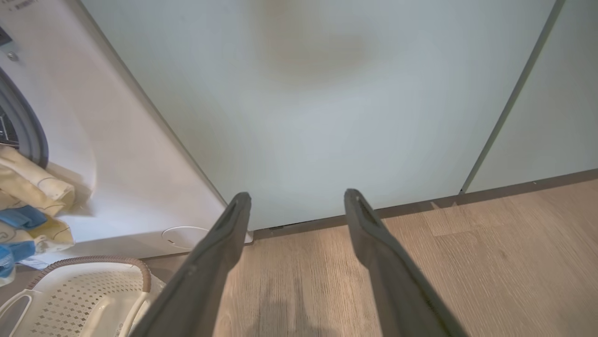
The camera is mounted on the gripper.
Estimate depth: the spot at pixel column 117, row 161.
Answer: 29.3 centimeters.
Less than 4 centimeters from the camera: is that where the spot at pixel column 408, row 324 is? Answer yes or no.
Answer: No.
What's the range from the camera to the spot at pixel column 281, row 87?
Answer: 23.9 centimeters.
Please tell me the depth of the spot at pixel column 84, row 65 as seen from the camera.
Answer: 20.1 centimeters.
If I'm looking through this camera, how far away is the spot at pixel column 48, row 109?
Answer: 24.8 centimeters.
